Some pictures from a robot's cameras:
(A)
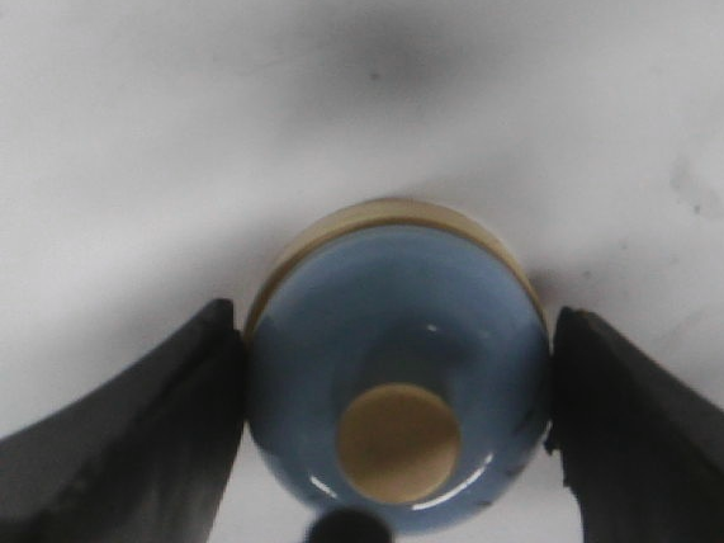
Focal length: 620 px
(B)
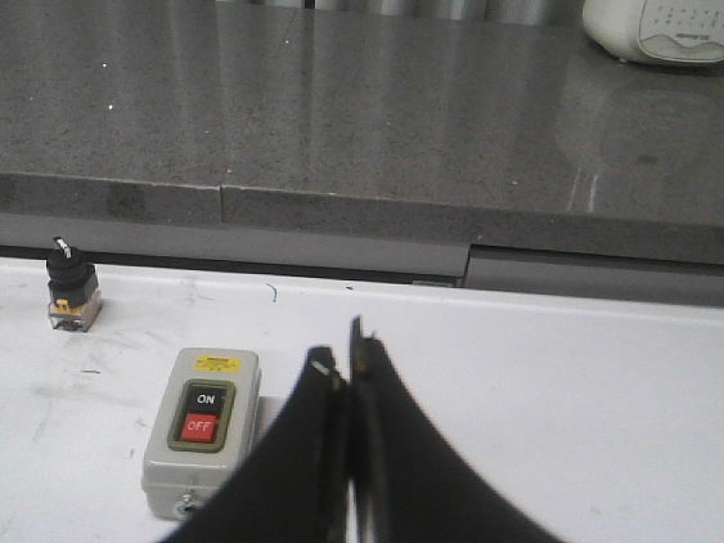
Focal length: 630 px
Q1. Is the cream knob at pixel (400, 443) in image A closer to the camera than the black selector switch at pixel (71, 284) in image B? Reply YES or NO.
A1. YES

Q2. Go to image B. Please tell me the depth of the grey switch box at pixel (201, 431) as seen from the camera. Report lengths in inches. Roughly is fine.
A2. 15 in

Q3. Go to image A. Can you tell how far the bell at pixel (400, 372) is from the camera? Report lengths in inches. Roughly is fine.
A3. 4 in

